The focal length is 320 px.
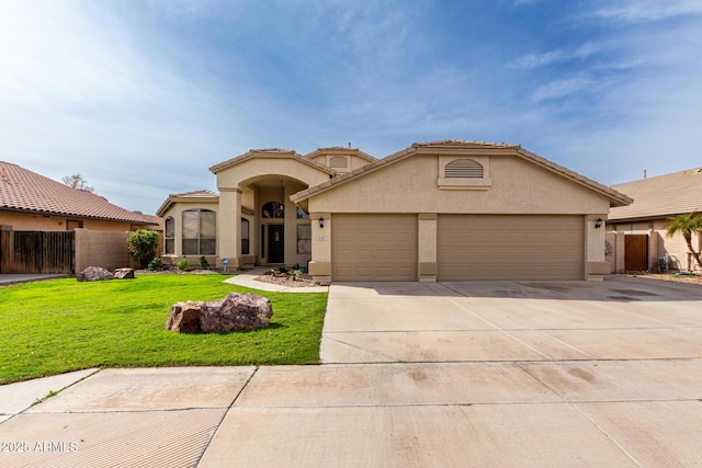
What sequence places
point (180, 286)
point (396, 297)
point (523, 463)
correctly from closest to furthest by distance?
point (523, 463)
point (396, 297)
point (180, 286)

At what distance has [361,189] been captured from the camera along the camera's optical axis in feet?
37.0

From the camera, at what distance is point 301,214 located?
17.2 metres

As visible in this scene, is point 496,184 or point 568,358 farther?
point 496,184

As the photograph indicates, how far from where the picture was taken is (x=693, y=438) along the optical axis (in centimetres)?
270

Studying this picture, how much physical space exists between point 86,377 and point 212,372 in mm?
1460

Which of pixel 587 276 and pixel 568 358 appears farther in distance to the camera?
pixel 587 276

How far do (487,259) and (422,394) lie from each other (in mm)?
9246

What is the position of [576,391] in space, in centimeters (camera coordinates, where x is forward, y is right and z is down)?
(351, 250, 175)

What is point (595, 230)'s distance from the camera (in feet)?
38.2

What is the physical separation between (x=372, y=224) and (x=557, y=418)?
28.9ft

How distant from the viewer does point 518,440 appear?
8.84 ft

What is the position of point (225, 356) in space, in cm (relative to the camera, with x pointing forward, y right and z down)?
(437, -174, 170)

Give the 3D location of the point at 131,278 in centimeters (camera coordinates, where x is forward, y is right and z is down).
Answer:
(1229, -855, 175)

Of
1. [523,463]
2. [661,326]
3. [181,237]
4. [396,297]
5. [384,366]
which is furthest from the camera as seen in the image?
[181,237]

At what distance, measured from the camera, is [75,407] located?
10.4 feet

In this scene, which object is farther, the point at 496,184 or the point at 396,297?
the point at 496,184

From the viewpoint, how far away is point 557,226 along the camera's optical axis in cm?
1173

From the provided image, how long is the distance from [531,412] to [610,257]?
15755mm

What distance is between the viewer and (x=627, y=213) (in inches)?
731

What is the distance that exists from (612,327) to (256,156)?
13.7 meters

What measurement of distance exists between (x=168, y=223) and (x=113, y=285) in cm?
603

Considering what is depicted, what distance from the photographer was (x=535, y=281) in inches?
454
